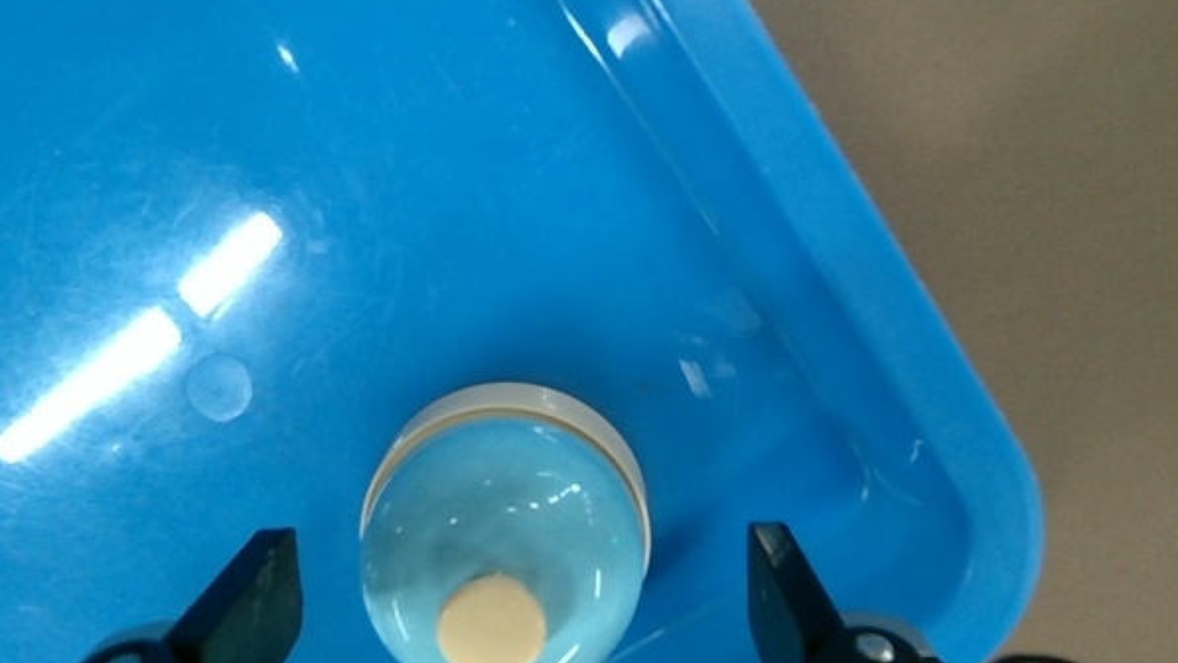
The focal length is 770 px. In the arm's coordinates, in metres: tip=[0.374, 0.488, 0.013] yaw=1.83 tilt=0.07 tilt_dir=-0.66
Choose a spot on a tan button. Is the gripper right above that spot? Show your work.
Tan button: at (492, 632)
Going straight down, the gripper lands at: (522, 539)
Gap right in the image ≈ -0.003 m
Gap up in the image ≈ -0.005 m
Image right, in the arm's axes = (cos(yaw), sin(yaw)) = (cos(1.83), sin(1.83)) = (-0.256, 0.967)
Image up, in the arm's axes = (-sin(yaw), cos(yaw)) = (-0.967, -0.256)
Move = gap right × image right + gap up × image up = -0.003 × (-0.256, 0.967) + (-0.005) × (-0.967, -0.256) = (0.006, -0.002) m
Goal = tip + move = (0.374, 0.488) + (0.006, -0.002) = (0.380, 0.486) m
Distance to move = √(0.006² + (-0.002)²) = 0.006 m
Lined up (within 0.02 m)? 0.006 < 0.02, so yes
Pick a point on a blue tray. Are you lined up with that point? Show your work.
Blue tray: at (827, 239)
Going straight down, the gripper lands at: (522, 539)
Gap right in the image ≈ 0.059 m
Gap up in the image ≈ 0.066 m
Image right, in the arm's axes = (cos(yaw), sin(yaw)) = (cos(1.83), sin(1.83)) = (-0.256, 0.967)
Image up, in the arm's axes = (-sin(yaw), cos(yaw)) = (-0.967, -0.256)
Move = gap right × image right + gap up × image up = 0.059 × (-0.256, 0.967) + 0.066 × (-0.967, -0.256) = (-0.079, 0.040) m
Goal = tip + move = (0.374, 0.488) + (-0.079, 0.040) = (0.295, 0.528) m
Distance to move = √((-0.079)² + 0.040²) = 0.089 m
Lined up (within 0.02 m)? 0.089 ≥ 0.02, so no
